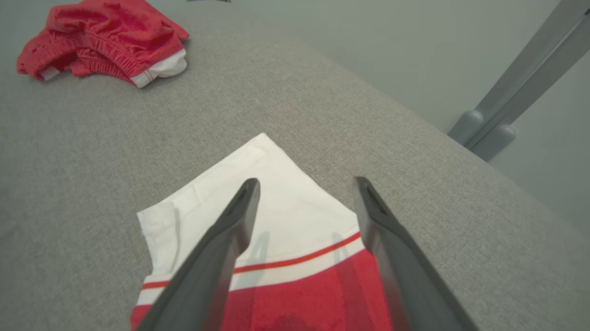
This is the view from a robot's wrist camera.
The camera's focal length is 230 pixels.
[request] What margin of depth does the spot at pixel (398, 109) have over the spot at pixel (234, 120) (millimetres)?
[reply] About 39 millimetres.
[request] What margin of depth does the spot at pixel (380, 180) have over the spot at pixel (153, 263) (millimetres)?
[reply] About 48 millimetres.
[request] What margin of depth does the spot at pixel (54, 103) have over the spot at pixel (367, 300) (millimetres)?
[reply] About 105 millimetres.
[request] how far away is the spot at pixel (523, 113) from the camera in this shot
(Unit: millimetres)
[reply] About 406 millimetres.
[request] The spot at pixel (234, 120) and the spot at pixel (523, 113): distance (millimetres)?
[reply] About 507 millimetres.
[request] How far off is the spot at pixel (54, 103) from the spot at pixel (380, 180) (millimetres)?
[reply] About 352 millimetres.
